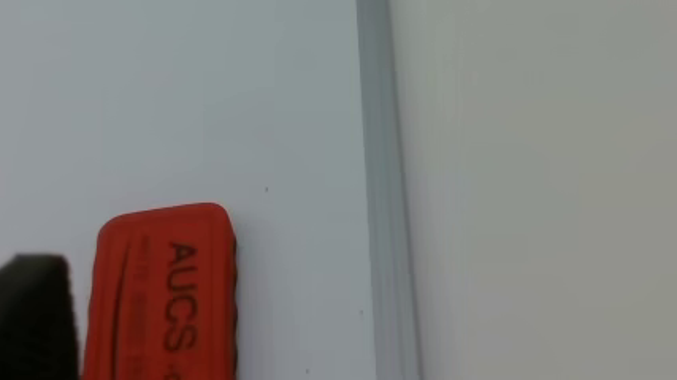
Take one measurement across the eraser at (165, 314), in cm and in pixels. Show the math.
Real size ≈ 5.8 cm
Edge pixels: (89, 314), (237, 314)
Apparent size = 237 - 89 = 148 px
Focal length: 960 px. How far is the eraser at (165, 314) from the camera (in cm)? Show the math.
Depth = focal length * real size / apparent size = 960 * 5.8 / 148 = 37.6 cm
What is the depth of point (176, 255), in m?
0.404
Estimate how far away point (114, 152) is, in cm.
46.8
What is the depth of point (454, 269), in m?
0.417
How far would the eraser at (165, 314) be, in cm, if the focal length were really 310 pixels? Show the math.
Depth = focal length * real size / apparent size = 310 * 5.8 / 148 = 12.1 cm
